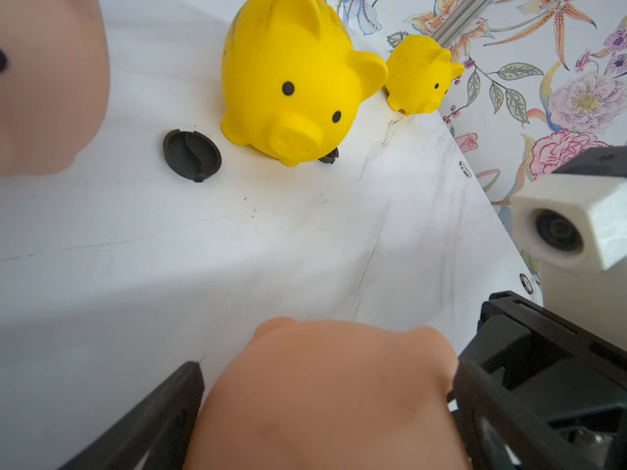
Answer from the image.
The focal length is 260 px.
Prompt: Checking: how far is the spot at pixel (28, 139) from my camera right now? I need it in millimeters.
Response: Around 91 mm.

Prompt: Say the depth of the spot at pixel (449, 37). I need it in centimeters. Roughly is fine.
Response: The camera is 64 cm from the spot at pixel (449, 37).

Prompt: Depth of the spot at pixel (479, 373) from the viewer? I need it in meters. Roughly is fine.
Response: Approximately 0.08 m.

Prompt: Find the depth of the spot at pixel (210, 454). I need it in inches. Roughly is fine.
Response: 3 in, roughly.

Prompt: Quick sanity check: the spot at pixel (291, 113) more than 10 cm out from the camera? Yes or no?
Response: Yes.

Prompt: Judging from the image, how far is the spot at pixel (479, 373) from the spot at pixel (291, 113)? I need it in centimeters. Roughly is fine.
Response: Just about 15 cm.

